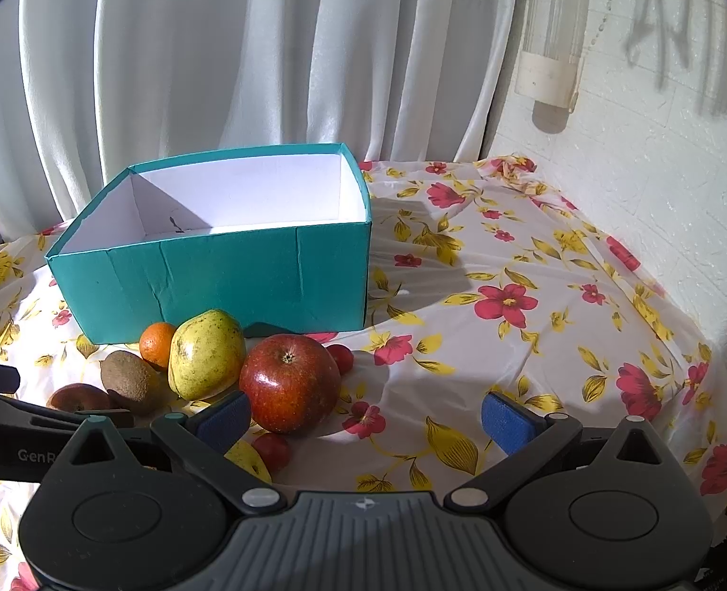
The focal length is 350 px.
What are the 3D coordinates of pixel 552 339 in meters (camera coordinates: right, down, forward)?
(0.193, 0.044, 0.324)

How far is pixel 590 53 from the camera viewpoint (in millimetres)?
385

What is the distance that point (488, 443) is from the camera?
0.236 meters

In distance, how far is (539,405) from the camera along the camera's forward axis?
0.264 m

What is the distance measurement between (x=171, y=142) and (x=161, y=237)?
16.9cm

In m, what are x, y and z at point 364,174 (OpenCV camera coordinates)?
(0.002, -0.209, 0.588)

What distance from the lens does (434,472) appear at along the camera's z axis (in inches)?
8.73

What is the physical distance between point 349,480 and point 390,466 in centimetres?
3.1

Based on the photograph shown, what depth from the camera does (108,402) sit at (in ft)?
0.662

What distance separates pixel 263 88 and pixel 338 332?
410mm

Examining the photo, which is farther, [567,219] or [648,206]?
[567,219]

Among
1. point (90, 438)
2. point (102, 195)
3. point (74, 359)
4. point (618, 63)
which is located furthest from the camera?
point (618, 63)

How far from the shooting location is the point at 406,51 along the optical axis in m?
0.491

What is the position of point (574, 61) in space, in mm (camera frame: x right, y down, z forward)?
(348, -394, 415)

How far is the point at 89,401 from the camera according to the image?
0.619ft

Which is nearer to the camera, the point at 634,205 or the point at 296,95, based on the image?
the point at 634,205

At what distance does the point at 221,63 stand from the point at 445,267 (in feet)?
1.455

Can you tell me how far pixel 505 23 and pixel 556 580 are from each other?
741 mm

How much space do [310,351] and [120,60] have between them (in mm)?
486

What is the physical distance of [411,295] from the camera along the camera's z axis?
0.361m

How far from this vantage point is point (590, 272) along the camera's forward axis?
42.7 cm

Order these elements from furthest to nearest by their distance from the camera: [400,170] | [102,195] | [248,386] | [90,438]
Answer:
1. [400,170]
2. [102,195]
3. [248,386]
4. [90,438]

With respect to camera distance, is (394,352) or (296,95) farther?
(296,95)
